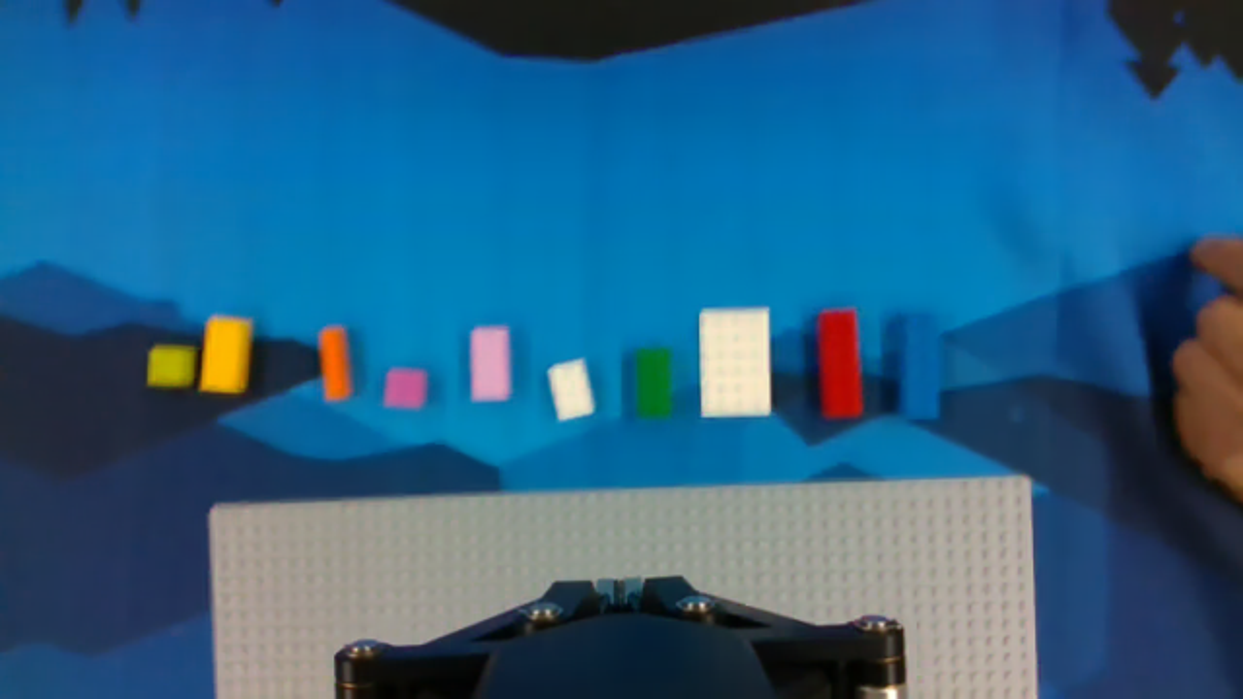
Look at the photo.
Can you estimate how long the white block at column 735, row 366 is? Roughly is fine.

Roughly 5 cm

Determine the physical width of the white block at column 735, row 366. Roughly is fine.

Roughly 3 cm

